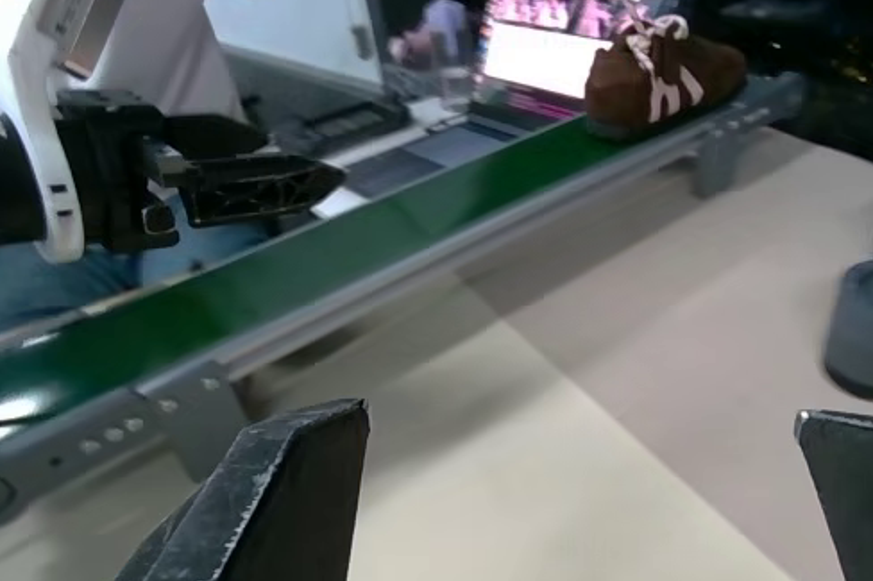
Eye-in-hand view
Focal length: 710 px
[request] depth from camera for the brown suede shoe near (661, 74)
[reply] Roughly 53.2 centimeters.
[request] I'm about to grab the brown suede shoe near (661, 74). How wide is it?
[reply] Just about 8.0 centimeters.
